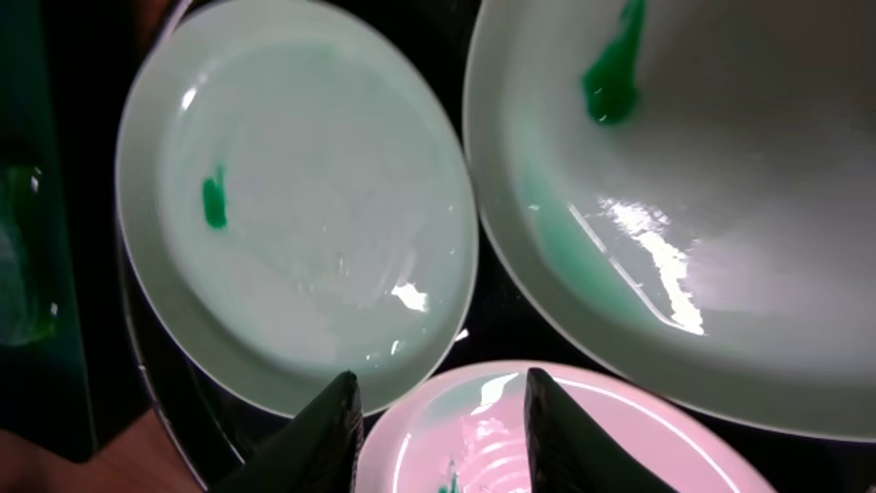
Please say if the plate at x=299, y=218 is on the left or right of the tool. Going by the photo, left.
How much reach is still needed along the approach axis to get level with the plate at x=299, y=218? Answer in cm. 12.1 centimetres in the pointing direction.
